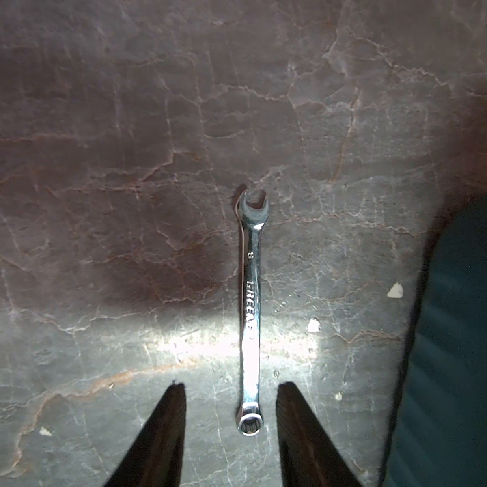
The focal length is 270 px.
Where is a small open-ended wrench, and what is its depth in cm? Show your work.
Location: (254, 217)
Edges: (252, 207), (252, 435)
Apparent span = 435 - 207 = 228 px
True span ≈ 11.5 cm
Distance from the camera = focal length · true span / apparent span = 270 · 11.5 / 228 = 13.6 cm
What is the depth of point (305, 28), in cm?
12.3
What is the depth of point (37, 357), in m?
0.131
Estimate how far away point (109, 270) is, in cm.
12.9
